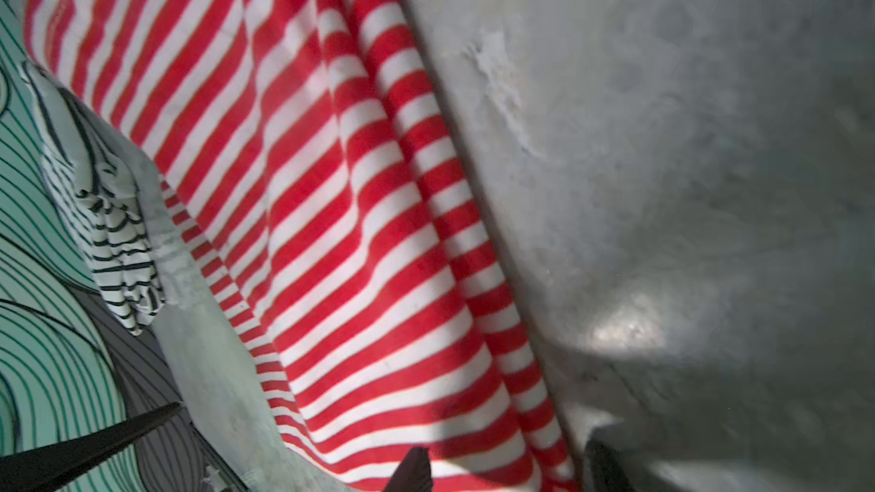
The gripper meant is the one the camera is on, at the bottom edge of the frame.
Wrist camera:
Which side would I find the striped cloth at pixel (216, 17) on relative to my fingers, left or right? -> Left.
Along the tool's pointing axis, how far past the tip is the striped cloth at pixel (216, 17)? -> 5.9 cm.
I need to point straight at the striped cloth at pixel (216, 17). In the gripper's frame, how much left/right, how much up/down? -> 7.7 cm left; 9.0 cm up.
